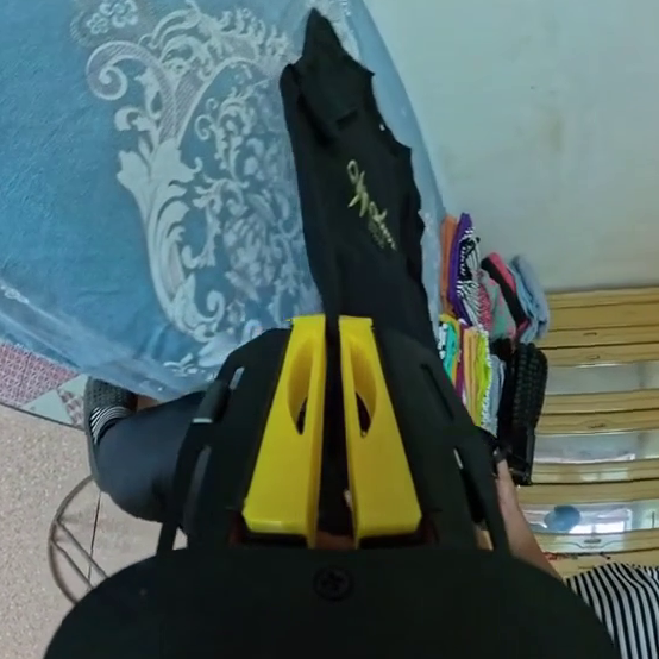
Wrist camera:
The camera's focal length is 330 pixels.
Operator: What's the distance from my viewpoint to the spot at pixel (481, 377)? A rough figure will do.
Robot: 1.27 m
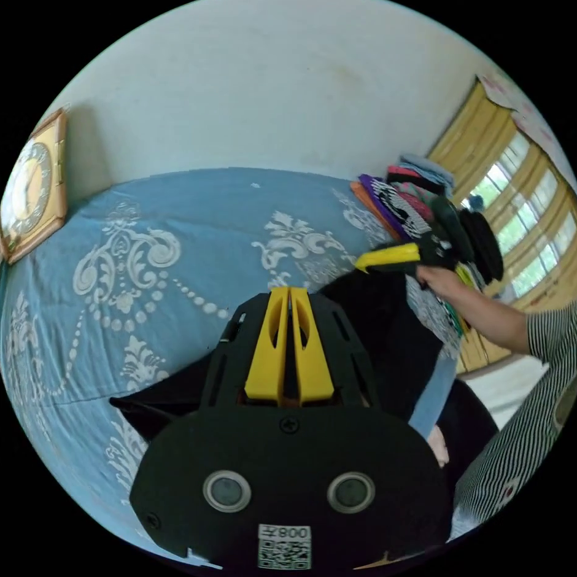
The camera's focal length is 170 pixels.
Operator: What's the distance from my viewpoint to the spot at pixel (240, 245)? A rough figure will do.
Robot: 0.46 m
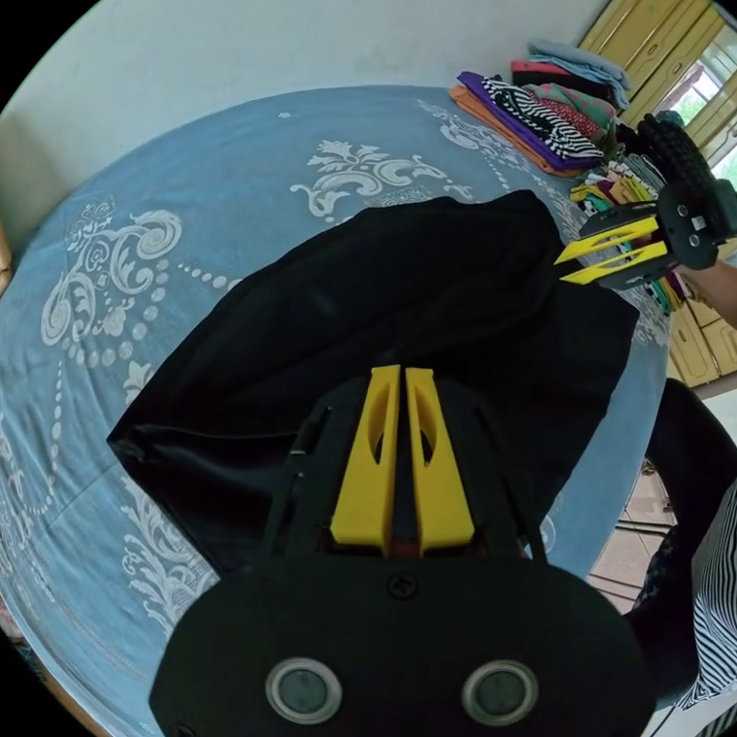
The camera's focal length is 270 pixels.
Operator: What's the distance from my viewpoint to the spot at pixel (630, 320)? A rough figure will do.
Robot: 0.40 m
